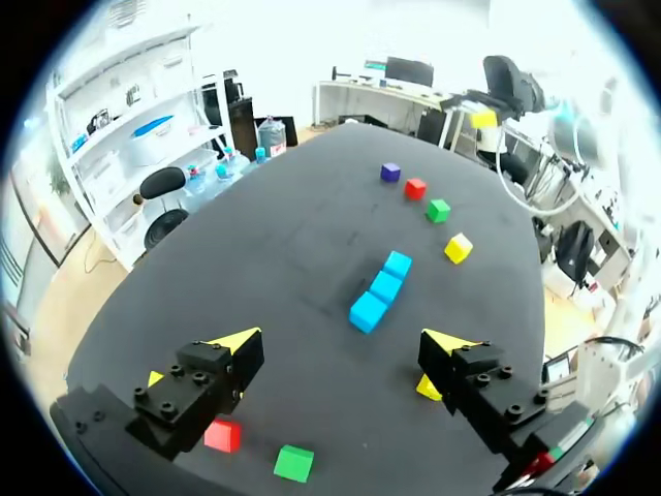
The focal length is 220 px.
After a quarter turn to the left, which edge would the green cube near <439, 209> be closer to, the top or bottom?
top

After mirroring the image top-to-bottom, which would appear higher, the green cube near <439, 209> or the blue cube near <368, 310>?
the blue cube

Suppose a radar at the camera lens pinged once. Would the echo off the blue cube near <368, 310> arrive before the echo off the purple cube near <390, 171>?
yes

